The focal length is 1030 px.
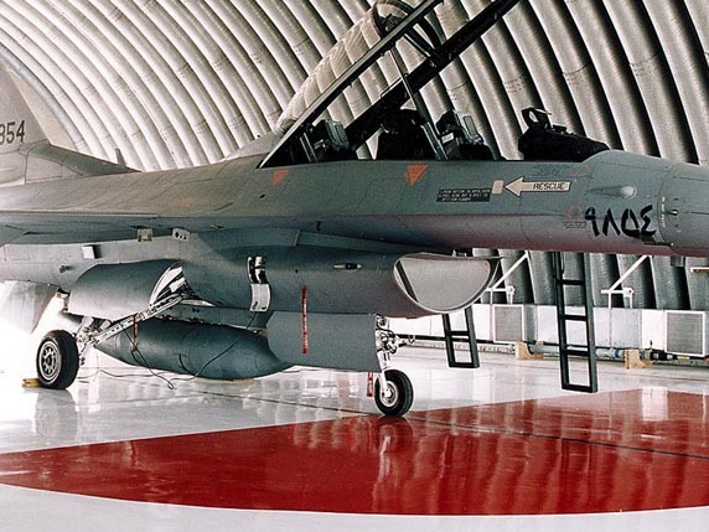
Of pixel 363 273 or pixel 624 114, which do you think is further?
pixel 624 114

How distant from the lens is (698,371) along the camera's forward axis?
13.6 m

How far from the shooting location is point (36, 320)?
1072 cm

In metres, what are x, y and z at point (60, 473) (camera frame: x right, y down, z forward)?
(-1.69, 1.18, 5.97)

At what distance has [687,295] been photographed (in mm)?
13805

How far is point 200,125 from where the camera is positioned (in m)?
19.6

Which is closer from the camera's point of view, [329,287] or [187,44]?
[329,287]

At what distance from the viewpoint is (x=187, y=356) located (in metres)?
9.18

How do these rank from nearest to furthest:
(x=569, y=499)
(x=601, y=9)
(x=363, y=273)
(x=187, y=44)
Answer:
1. (x=569, y=499)
2. (x=363, y=273)
3. (x=601, y=9)
4. (x=187, y=44)

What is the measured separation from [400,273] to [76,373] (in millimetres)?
4157

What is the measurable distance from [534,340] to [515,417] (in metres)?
6.54

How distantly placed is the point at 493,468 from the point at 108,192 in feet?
19.1

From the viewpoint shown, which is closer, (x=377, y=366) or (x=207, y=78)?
(x=377, y=366)

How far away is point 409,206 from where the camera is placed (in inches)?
309

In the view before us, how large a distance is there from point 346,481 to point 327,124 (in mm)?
3745

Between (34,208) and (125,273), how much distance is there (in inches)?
103

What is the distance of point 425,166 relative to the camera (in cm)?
793

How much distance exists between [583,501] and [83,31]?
53.9 feet

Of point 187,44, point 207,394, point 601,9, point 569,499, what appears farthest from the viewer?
point 187,44

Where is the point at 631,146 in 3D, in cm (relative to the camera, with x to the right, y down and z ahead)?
(359, -155, 1325)

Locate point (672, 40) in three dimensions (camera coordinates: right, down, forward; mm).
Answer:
(3826, -2717, 12220)

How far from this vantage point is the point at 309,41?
1629 centimetres

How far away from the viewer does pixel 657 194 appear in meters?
7.01
